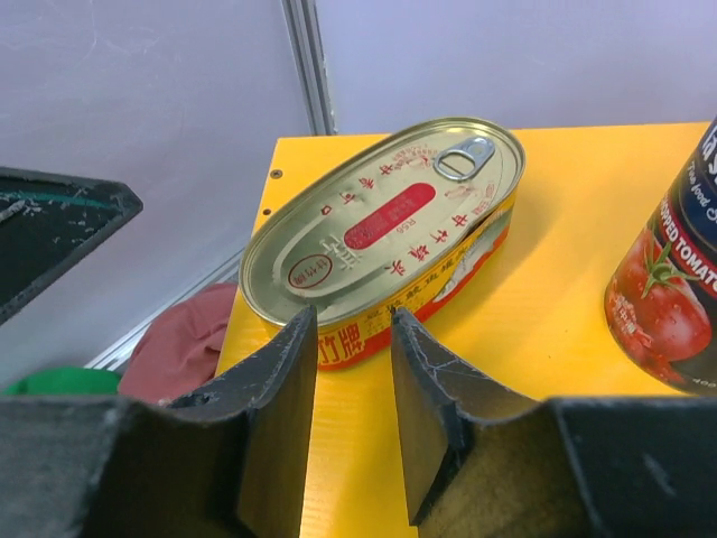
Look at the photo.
| approach-axis distance from fingertips to the tin located at (392, 232) | 5cm |
| the tin located at (392, 232) horizontal side vs hand | Right |
